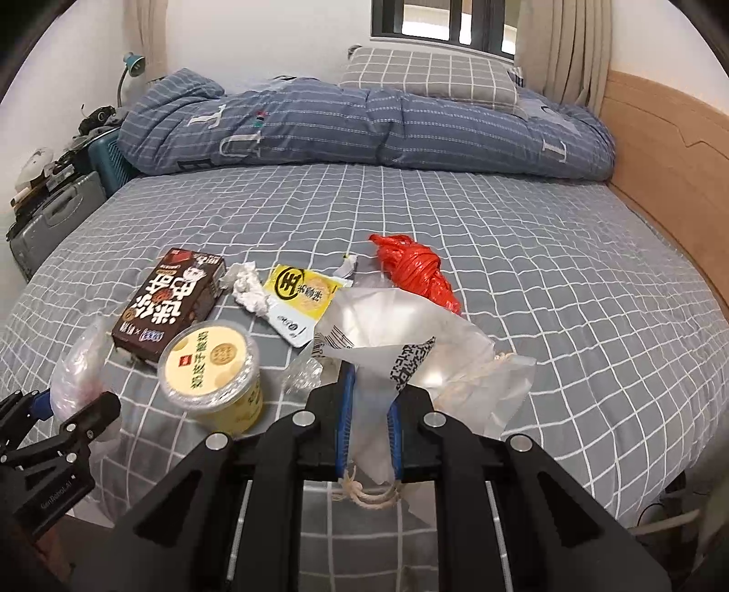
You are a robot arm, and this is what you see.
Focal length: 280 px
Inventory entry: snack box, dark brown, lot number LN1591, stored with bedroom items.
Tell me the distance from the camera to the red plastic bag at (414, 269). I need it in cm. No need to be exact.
29
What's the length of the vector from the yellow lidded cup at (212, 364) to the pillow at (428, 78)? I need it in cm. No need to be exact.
97
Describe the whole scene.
A black gripper holds a translucent white bag above a bed with a grey checked sheet. Several packages and pieces of plastic lie on the sheet. A blue-grey quilt and a checked pillow are at the far end, below a window.
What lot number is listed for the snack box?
LN1591
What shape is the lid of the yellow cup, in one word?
Round
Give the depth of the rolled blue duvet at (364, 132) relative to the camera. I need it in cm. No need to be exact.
65
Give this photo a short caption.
Gripper holding a bag over a bed
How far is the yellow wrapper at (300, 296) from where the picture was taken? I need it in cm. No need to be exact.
31
